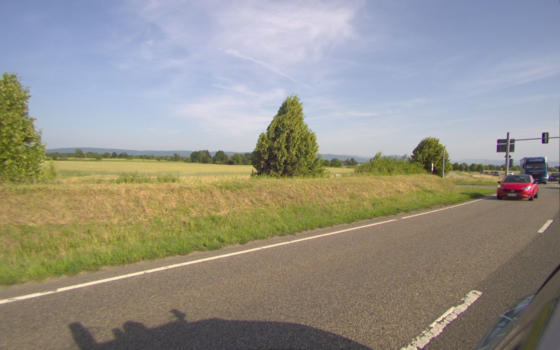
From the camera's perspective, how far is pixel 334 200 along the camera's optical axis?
11.2 metres

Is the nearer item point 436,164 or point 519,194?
point 519,194

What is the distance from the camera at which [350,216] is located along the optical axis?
9.19 meters

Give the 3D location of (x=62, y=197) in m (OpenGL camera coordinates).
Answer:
(-4.59, -0.53, -6.22)

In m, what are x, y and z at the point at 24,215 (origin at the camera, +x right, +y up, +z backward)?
(-4.81, -0.81, -5.54)

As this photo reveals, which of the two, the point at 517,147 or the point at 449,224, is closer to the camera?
the point at 449,224

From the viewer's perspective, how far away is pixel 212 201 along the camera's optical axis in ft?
26.9

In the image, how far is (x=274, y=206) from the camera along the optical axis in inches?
363

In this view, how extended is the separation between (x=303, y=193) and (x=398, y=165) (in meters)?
15.3

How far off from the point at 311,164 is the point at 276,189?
9117mm

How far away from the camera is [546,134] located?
3848 cm

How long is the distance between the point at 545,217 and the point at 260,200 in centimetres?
971

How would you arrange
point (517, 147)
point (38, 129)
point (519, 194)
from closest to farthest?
point (38, 129)
point (519, 194)
point (517, 147)

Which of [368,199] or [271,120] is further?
[271,120]

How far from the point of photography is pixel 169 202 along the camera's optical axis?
748 cm

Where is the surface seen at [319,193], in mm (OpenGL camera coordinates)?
(1655, -813, -11159)

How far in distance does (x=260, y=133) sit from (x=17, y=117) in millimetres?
12523

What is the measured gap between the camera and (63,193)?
638 centimetres

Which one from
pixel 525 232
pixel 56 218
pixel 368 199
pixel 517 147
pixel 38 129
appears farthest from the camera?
pixel 517 147

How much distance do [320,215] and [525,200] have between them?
13783 mm

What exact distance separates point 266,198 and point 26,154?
7126 mm

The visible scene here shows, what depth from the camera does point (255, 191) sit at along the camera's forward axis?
375 inches

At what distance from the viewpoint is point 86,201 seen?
6.45 m
